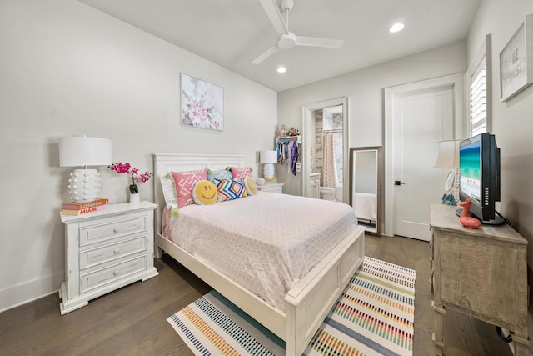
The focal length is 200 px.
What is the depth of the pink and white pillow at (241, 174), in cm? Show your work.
Edge pixels: (231, 173), (252, 173)
True size ≈ 33.2 cm
Size in pixels = 252 − 231 = 21 px
Depth = focal length × true size / size in pixels = 200 × 33.2 / 21 = 316.2 cm
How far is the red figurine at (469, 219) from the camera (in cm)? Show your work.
Edge pixels: (461, 201), (473, 229)
True size ≈ 18.0 cm
Size in pixels = √((473 − 461)² + (229 − 201)²) = 30 px
Depth = focal length × true size / size in pixels = 200 × 18.0 / 30 = 120.0 cm
